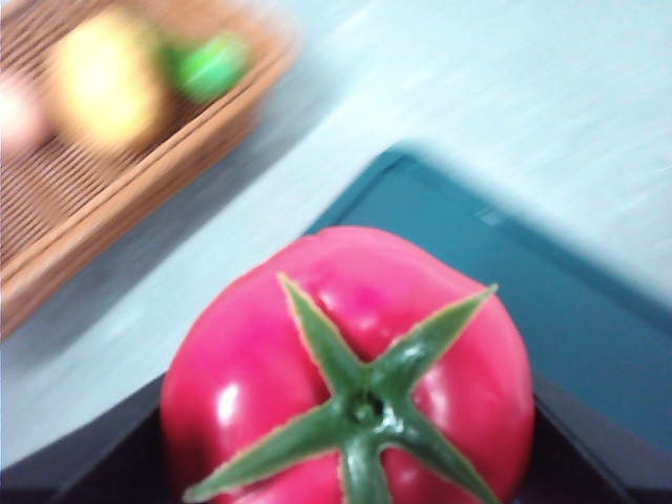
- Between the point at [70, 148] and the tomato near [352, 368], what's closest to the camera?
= tomato near [352, 368]
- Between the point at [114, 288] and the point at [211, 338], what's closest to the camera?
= point at [211, 338]
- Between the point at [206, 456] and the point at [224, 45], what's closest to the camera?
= point at [206, 456]
